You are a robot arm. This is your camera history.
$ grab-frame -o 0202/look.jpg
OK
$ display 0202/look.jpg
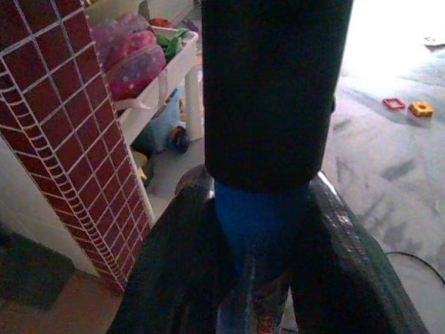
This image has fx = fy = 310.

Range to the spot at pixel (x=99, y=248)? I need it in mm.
approximately 642 mm
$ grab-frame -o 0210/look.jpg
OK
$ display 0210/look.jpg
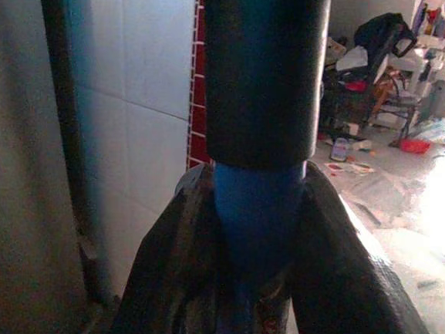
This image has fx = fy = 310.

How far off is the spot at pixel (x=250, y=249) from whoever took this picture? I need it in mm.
approximately 72 mm
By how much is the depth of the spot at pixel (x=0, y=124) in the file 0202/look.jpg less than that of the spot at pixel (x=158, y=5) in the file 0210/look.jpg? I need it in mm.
92 mm
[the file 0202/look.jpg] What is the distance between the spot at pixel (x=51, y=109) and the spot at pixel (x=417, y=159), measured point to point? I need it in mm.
approximately 1184 mm
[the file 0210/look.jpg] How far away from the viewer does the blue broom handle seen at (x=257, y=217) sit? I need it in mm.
approximately 68 mm
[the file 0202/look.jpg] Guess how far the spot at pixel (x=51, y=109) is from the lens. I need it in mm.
approximately 414 mm
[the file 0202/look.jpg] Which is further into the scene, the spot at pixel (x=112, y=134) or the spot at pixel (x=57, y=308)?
the spot at pixel (x=57, y=308)
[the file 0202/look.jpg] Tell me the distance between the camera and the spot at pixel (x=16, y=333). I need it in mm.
approximately 791 mm
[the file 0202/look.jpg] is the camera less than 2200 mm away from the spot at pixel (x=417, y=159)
yes
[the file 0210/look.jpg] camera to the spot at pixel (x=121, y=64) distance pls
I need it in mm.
approximately 598 mm
